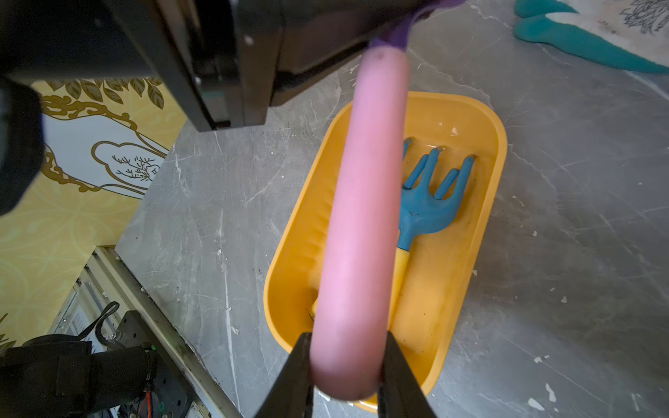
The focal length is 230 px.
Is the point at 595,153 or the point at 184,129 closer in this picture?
the point at 595,153

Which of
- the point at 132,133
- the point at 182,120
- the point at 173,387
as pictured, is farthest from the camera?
the point at 182,120

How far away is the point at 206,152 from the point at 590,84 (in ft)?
1.79

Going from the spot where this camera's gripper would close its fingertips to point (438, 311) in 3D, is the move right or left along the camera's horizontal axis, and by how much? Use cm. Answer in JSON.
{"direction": "right", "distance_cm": 9.0}

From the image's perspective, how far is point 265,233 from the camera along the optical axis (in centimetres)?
33.3

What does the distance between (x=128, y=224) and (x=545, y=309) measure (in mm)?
676

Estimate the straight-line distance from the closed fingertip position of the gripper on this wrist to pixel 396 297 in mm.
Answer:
148

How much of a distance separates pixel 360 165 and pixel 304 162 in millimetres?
281

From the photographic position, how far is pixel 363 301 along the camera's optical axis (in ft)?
0.23

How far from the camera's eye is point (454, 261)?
227 millimetres

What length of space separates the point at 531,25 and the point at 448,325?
0.982ft

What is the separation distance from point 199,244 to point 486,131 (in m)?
0.41

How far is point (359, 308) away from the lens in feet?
0.23

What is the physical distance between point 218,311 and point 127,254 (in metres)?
0.28

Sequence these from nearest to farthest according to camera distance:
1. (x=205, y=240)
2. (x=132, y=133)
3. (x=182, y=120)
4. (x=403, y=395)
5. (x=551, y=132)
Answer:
1. (x=403, y=395)
2. (x=551, y=132)
3. (x=205, y=240)
4. (x=132, y=133)
5. (x=182, y=120)

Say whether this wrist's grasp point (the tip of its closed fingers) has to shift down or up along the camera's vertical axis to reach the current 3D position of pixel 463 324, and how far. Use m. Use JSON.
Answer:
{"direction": "down", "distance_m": 0.046}

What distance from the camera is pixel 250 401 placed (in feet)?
0.89

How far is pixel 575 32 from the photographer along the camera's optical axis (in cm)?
23.0

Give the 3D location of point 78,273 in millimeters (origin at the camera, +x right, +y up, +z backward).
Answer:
(-544, -123, -486)

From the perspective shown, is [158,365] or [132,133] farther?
[132,133]

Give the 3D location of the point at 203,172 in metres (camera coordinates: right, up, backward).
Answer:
(-0.254, 0.065, -0.432)

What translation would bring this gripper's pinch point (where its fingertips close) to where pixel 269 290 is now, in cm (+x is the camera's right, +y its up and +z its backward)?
(-7.0, -2.2, -13.2)

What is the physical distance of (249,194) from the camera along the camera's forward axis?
0.37 m

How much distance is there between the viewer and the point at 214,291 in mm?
338

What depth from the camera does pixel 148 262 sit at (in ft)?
1.37

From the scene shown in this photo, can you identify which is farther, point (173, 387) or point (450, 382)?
point (173, 387)

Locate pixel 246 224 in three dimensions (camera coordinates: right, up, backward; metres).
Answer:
(-0.142, -0.021, -0.351)
